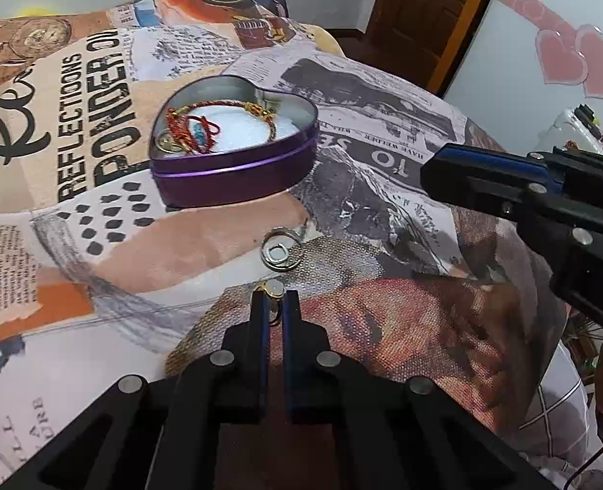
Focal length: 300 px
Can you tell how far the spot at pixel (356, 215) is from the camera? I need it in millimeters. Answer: Its depth is about 166 mm.
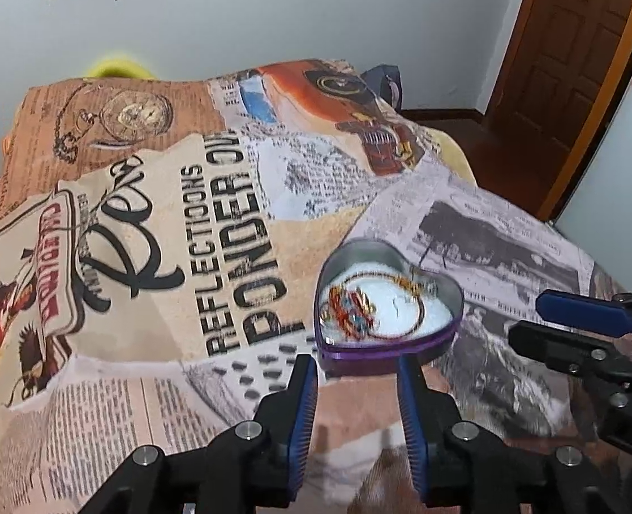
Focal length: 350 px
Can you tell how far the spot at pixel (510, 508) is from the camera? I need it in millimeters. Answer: Its depth is about 46 mm.
